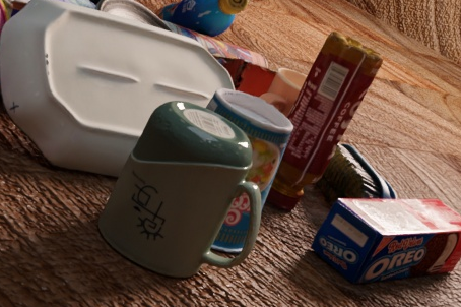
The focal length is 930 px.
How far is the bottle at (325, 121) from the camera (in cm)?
89.6
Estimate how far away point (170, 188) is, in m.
0.64
